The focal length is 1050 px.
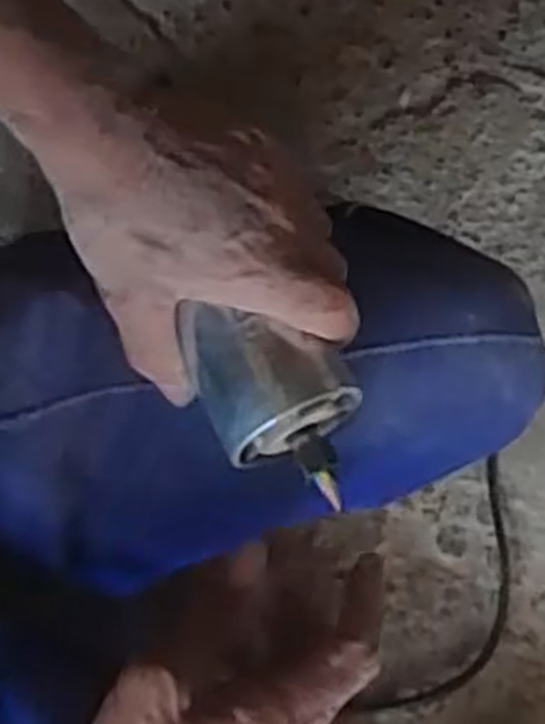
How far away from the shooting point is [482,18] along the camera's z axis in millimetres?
841

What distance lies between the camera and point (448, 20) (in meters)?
0.842

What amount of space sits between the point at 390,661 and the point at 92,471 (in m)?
0.345

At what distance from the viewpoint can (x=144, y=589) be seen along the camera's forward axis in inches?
21.17

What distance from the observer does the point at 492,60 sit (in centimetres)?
83.2

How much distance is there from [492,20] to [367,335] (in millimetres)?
446

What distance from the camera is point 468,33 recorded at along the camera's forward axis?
2.749ft

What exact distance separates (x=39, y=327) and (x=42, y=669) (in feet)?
0.509

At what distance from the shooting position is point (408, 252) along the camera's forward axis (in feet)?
1.804

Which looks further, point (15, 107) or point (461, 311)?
point (461, 311)

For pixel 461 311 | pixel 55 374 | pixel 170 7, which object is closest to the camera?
pixel 55 374

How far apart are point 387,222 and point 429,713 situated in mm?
355

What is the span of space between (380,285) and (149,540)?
0.554 ft

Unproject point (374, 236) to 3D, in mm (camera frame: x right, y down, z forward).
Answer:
(54, -67, 554)

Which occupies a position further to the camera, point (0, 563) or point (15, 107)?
point (0, 563)

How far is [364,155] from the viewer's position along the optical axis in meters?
0.818

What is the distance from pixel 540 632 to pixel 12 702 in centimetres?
39.1

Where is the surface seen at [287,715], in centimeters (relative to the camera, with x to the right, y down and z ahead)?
(0.6, 12.9, 41.4)

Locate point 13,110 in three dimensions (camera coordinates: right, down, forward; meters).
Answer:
(-0.102, -0.099, 0.407)

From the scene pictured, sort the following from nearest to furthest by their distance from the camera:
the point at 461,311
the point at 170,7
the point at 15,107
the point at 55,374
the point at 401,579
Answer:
the point at 15,107 < the point at 55,374 < the point at 461,311 < the point at 401,579 < the point at 170,7

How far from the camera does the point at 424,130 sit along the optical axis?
820 mm

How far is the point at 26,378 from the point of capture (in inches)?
18.54
